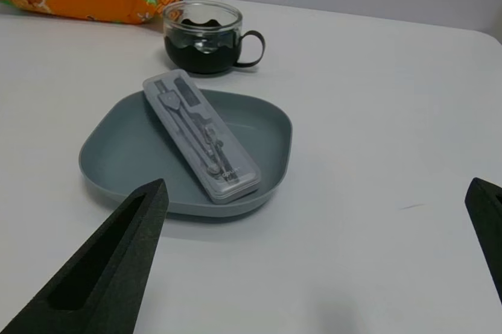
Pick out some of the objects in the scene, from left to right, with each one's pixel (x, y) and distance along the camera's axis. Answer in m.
1. gray plate: [130, 148]; 0.283 m
2. glass cup: [201, 37]; 0.348 m

